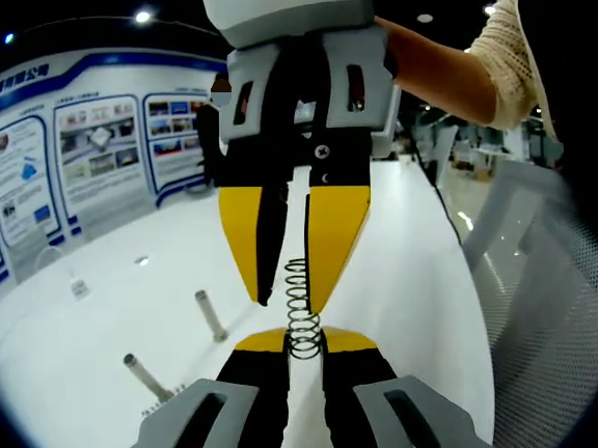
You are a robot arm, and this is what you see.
**Question:** From the camera, how far is pixel (239, 255)? Reply in plain English.
**Answer:** Depth: 8.2 centimetres.

**Question:** Work out how far the pin at (210, 314) is from the camera's viewpoint. Reply in plain English.
**Answer:** 17.9 centimetres or so.

**Question:** What's the depth to pixel (182, 277)? Reply in plain English.
**Answer:** Somewhere near 31.5 centimetres.

**Question:** Say the depth of pixel (363, 255). Reply in plain English.
**Answer:** It's 31.7 centimetres away.

**Question:** How much further from the lens than pixel (443, 149) is pixel (199, 157)? Reply in plain English.
**Answer:** Roughly 129.5 centimetres.

**Question:** How far away does pixel (228, 109) sit from the point where this was shot? Reply in plain English.
**Answer:** 9.0 centimetres.

